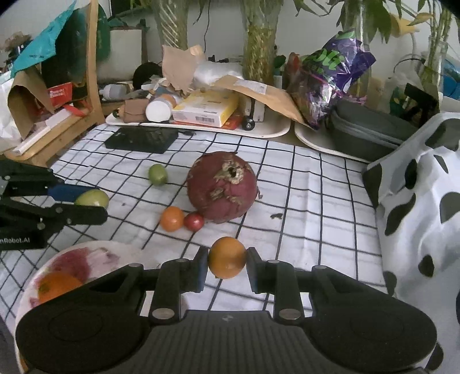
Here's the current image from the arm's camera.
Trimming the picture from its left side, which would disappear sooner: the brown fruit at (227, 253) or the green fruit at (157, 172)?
the green fruit
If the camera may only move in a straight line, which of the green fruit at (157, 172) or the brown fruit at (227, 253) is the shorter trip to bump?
the brown fruit
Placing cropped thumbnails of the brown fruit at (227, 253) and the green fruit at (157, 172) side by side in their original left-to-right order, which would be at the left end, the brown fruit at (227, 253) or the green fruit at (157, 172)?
the green fruit
